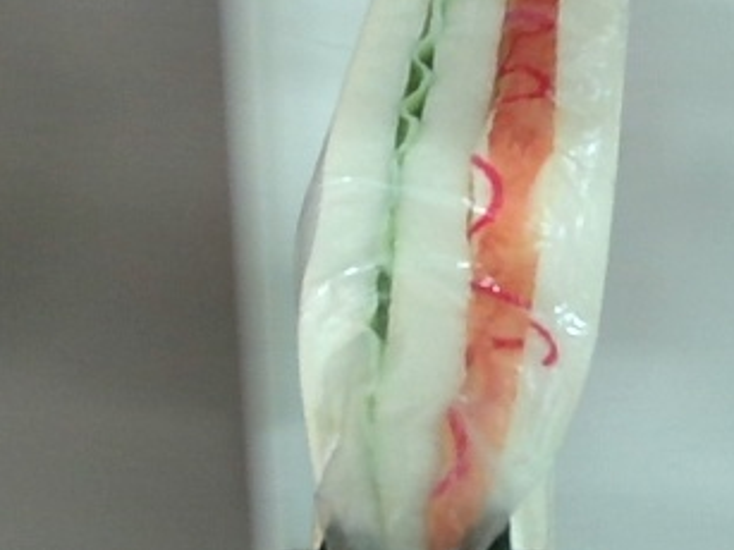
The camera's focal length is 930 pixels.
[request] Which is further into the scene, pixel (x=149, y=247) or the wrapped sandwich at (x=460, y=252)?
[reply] Pixel (x=149, y=247), by depth.
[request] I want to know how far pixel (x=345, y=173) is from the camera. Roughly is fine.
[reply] About 147 mm from the camera.
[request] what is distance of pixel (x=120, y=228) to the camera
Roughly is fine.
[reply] Pixel (x=120, y=228) sits about 306 mm away.
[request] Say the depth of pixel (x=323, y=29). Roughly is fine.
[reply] That's 267 mm.
